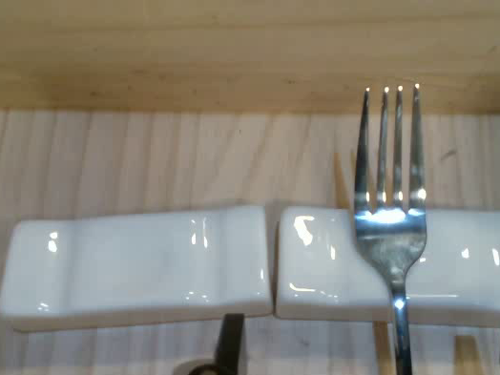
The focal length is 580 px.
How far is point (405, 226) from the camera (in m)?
0.217
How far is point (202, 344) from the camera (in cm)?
23.2
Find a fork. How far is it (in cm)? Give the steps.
Pixel: (392, 230)
Edge pixels: (360, 253), (422, 253)
Span in the image = 422 − 360 = 62 px
Real span ≈ 2.3 cm
Depth = focal length × real span ÷ span in the image = 580 × 2.3 ÷ 62 = 21.5 cm
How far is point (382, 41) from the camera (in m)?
0.213
